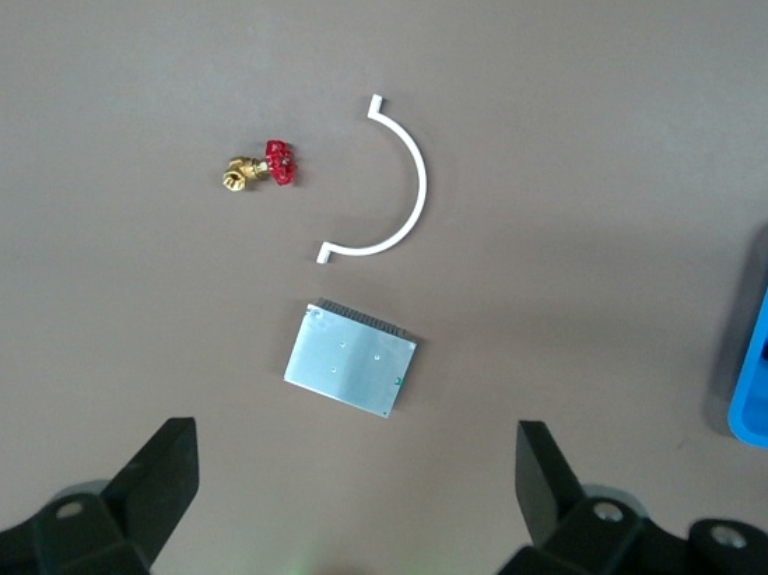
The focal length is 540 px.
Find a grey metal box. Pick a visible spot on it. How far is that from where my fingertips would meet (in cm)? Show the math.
Where the fingertips would meet: at (356, 450), depth ~ 16.4 cm
Grey metal box: at (350, 360), depth ~ 62.3 cm
Forward = object depth - fingertip depth = 62.3 - 16.4 = 45.9 cm
Right of the fingertips ~ -3.6 cm
Down from the fingertips ~ 7.0 cm
Straight-line distance = sqrt(forward**2 + right**2 + down**2) = sqrt(45.9**2 + (-3.6)**2 + 7.0**2) = 46.6 cm
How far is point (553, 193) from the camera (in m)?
0.61
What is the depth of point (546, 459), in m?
0.13
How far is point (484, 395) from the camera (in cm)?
65.6
